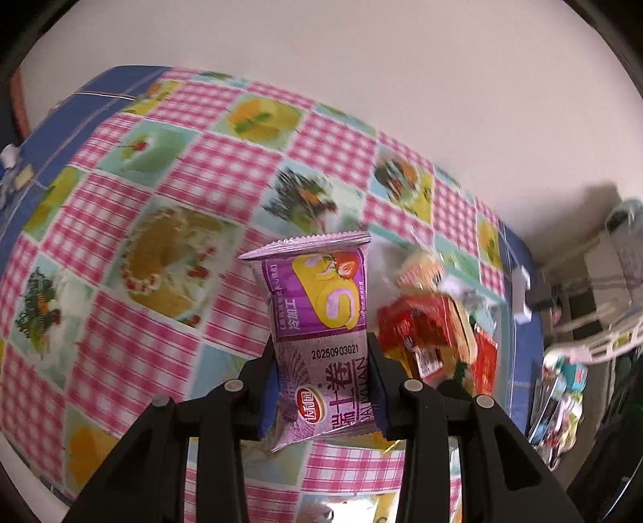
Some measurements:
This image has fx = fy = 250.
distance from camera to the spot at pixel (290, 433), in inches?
3.5 inches
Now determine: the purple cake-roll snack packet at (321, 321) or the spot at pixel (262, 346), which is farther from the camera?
the spot at pixel (262, 346)
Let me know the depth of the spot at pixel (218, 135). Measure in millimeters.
278 millimeters
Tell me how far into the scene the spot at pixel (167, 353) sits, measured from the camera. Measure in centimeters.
17.8 centimeters
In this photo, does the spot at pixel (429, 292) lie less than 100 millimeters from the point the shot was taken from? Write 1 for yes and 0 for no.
0
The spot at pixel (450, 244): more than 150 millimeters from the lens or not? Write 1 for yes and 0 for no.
1
